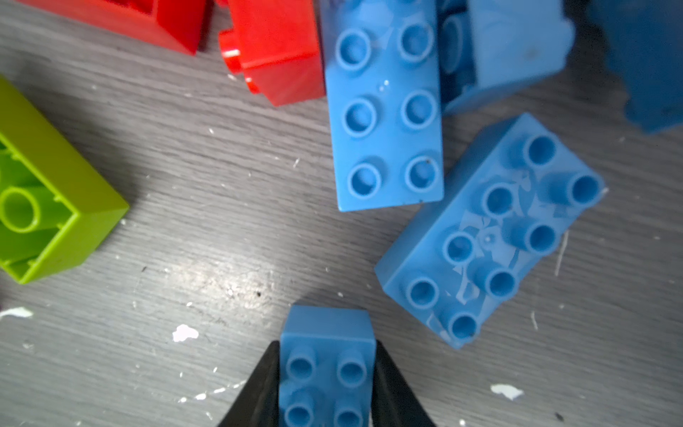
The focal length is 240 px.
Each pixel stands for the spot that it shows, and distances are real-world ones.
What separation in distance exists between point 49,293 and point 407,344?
0.498 feet

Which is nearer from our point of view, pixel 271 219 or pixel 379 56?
pixel 379 56

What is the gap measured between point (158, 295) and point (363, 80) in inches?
4.27

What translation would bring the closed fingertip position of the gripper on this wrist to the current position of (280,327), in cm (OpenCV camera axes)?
(-1.8, -0.7, 0.4)

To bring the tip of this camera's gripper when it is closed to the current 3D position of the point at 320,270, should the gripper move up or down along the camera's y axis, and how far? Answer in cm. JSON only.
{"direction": "up", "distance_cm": 3.0}

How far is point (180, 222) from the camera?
95 mm

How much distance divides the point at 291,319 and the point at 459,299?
5.6 cm

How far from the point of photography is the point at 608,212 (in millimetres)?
87

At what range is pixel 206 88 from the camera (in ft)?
0.287

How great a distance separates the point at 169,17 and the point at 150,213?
2.50 inches

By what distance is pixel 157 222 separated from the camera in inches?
3.74

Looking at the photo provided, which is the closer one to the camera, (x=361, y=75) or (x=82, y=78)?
(x=361, y=75)

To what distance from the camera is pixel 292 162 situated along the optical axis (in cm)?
9.0

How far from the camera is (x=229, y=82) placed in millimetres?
87

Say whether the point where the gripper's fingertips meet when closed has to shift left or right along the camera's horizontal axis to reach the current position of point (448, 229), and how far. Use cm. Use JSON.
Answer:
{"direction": "right", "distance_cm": 3.7}

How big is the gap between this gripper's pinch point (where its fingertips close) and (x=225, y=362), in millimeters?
43

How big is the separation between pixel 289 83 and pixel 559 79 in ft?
0.303

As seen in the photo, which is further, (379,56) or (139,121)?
(139,121)

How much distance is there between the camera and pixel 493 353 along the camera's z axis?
0.317 ft

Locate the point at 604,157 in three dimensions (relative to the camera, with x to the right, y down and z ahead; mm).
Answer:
(99, -19, 85)

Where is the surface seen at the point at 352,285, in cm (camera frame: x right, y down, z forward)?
(1.0, 2.6, 9.5)

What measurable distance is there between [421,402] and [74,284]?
0.137 meters

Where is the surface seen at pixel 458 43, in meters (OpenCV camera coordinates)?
(0.035, -0.043, 0.063)

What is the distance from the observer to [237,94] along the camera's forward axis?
8.7 cm

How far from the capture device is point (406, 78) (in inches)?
2.57
